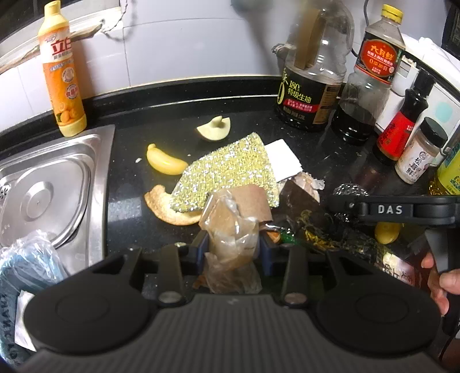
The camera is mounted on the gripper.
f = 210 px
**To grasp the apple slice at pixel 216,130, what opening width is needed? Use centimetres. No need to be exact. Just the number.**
3

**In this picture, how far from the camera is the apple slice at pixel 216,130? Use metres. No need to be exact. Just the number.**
0.29

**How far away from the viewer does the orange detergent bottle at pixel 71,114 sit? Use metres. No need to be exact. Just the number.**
0.26

